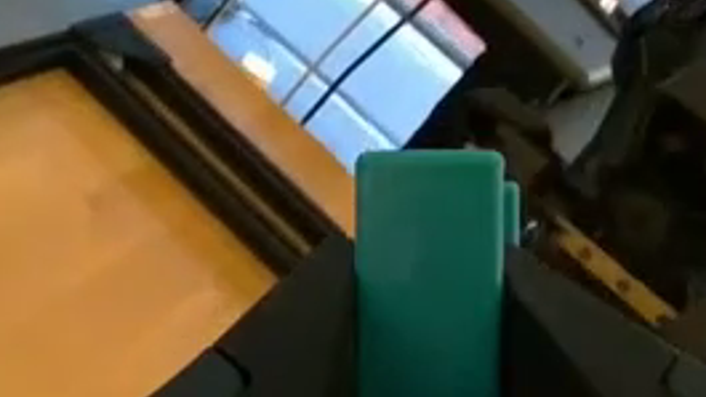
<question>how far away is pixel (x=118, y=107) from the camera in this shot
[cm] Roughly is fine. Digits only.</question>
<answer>63</answer>
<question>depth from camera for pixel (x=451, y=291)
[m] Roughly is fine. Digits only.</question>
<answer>0.09</answer>
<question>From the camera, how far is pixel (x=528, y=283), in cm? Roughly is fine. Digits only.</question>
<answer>9</answer>
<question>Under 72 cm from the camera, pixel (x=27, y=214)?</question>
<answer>Yes.</answer>
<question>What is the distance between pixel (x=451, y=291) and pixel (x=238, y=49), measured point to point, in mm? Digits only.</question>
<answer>2468</answer>
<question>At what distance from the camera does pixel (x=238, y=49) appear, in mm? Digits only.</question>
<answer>2495</answer>
